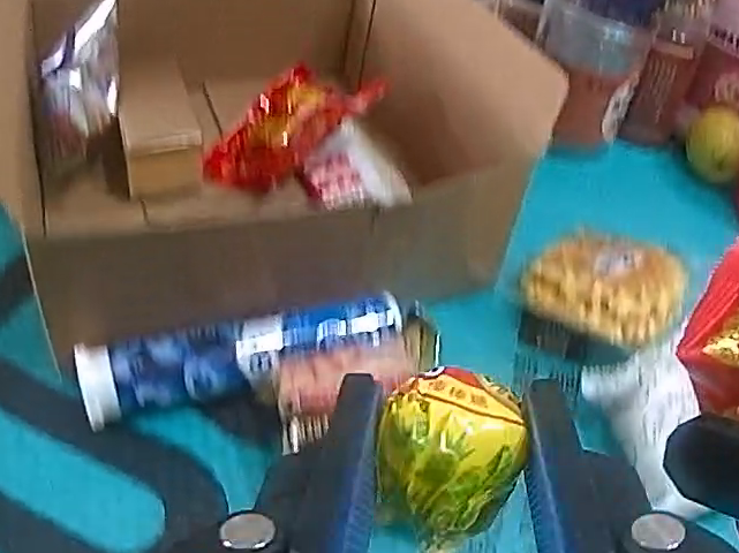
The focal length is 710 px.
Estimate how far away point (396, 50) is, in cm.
44.6
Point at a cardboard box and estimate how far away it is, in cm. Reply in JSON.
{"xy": [469, 112], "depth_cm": 38.0}
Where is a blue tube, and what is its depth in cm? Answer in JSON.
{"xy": [194, 366], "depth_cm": 26.9}
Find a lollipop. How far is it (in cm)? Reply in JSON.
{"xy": [450, 433], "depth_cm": 10.1}
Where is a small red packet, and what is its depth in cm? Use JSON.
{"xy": [296, 112], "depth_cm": 38.6}
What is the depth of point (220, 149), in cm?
39.6
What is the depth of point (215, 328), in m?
0.285
